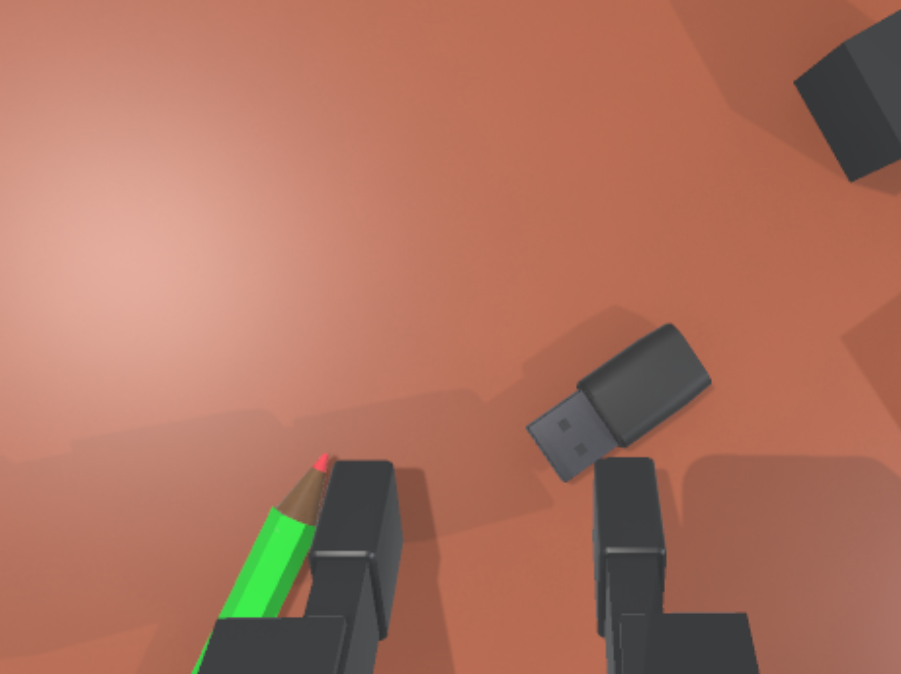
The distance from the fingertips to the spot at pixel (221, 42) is 95 mm.
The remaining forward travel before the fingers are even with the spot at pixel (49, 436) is 9 mm.
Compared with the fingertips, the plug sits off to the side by 22 mm to the right.
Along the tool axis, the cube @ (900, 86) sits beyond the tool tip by 43 mm.
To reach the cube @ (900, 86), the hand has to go right.
